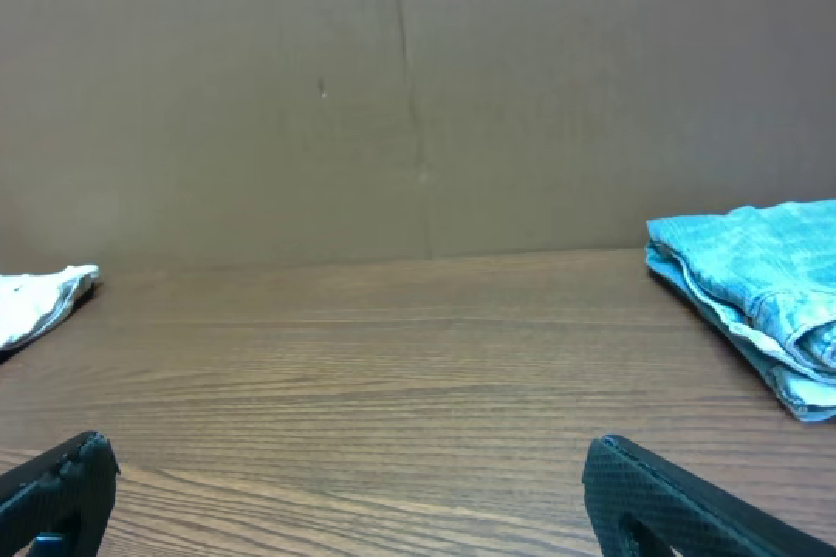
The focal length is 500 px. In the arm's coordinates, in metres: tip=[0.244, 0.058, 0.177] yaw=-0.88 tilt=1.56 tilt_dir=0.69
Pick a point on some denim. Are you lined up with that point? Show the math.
Denim: pixel (753, 260)
Where the gripper would land if lowered straight down: below the picture
Error right in the picture ≈ 0.286 m
Error up in the picture ≈ 0.277 m
Picture right, in the arm's axes = (cos(yaw), sin(yaw)) = (cos(-0.88), sin(-0.88)) = (0.637, -0.771)
Picture up, in the arm's axes = (-sin(yaw), cos(yaw)) = (0.771, 0.637)
Move = error right × picture right + error up × picture up = 0.286 × (0.637, -0.771) + 0.277 × (0.771, 0.637) = (0.396, -0.044) m
Goal = tip + move = (0.244, 0.058) + (0.396, -0.044) = (0.640, 0.014) m
Distance to move = √(0.396² + (-0.044)²) = 0.398 m
Lined up (within 0.02 m)? 0.398 ≥ 0.02, so no
